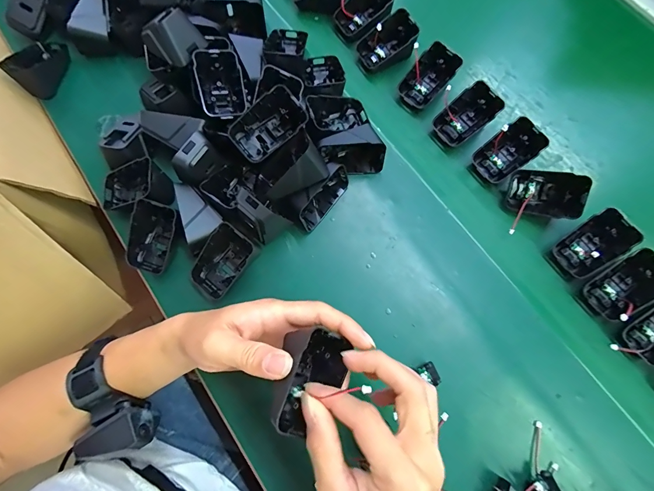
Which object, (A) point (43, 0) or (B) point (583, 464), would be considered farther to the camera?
(A) point (43, 0)

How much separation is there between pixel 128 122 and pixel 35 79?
130 mm

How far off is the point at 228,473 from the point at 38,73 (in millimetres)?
500

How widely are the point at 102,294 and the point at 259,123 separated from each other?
25.7cm

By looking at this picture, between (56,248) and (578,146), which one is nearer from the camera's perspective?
(56,248)

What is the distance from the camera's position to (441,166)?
0.393m

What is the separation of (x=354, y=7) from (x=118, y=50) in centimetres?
28.8

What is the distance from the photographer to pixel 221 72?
14.31 inches

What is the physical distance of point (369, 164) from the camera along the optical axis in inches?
14.39

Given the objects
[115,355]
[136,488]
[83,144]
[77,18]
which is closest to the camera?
[115,355]

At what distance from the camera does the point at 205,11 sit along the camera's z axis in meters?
0.392

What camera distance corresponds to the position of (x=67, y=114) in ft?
1.381

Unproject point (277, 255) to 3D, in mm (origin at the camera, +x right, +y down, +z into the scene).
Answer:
(-51, 10, 354)

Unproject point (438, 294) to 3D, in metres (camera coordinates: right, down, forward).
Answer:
(0.109, 0.048, 0.338)

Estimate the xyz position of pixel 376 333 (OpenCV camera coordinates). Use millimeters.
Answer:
(48, 85, 332)

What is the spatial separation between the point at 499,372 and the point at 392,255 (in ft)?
0.482

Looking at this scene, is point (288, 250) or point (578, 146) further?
point (578, 146)

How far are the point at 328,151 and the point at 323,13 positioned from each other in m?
0.199

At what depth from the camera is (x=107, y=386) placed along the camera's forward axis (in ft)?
0.963

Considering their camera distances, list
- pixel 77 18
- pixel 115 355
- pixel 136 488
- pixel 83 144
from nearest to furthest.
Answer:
pixel 115 355 < pixel 136 488 < pixel 77 18 < pixel 83 144

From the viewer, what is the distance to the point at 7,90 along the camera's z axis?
39.3 cm

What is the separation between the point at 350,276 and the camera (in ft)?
1.144

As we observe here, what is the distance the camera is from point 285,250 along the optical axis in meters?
0.355
